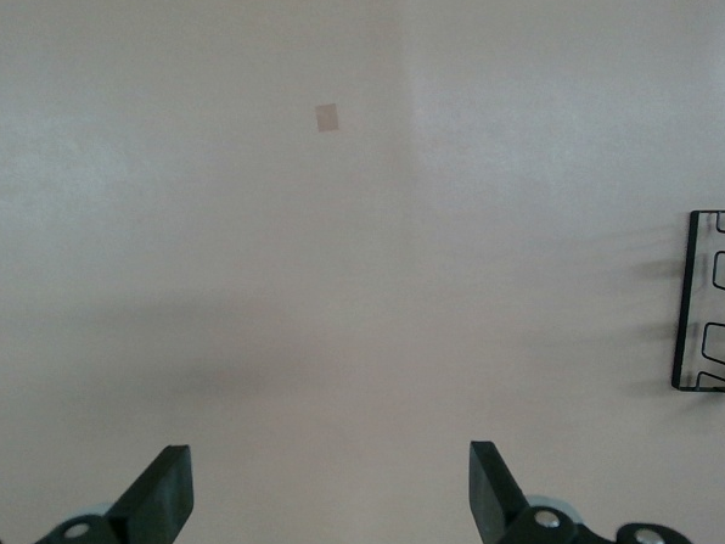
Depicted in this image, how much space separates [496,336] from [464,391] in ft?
0.264

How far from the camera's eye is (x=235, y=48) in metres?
0.531

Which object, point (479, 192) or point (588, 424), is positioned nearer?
point (479, 192)

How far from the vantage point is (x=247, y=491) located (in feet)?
1.974

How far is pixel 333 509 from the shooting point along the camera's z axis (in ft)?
1.994

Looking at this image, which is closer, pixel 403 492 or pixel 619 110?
pixel 619 110

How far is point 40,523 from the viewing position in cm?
60.0

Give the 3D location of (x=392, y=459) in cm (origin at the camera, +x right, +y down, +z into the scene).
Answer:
(3.8, 24.0, 60.0)

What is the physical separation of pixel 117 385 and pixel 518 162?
55.8cm

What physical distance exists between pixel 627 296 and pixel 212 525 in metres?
0.603

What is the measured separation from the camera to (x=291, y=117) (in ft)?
1.780

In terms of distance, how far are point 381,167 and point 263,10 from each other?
21.8 centimetres

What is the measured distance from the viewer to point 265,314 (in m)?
0.572

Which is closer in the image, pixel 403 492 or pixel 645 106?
pixel 645 106

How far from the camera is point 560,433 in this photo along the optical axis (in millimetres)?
601

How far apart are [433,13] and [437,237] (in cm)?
25.4

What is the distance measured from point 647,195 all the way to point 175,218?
565 millimetres

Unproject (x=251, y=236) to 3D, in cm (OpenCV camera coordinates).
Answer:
(-13.2, -4.2, 56.0)

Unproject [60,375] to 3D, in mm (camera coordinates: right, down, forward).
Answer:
(-373, 128, 576)

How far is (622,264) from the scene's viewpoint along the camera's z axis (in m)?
0.575

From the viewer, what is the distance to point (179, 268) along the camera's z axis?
562 millimetres
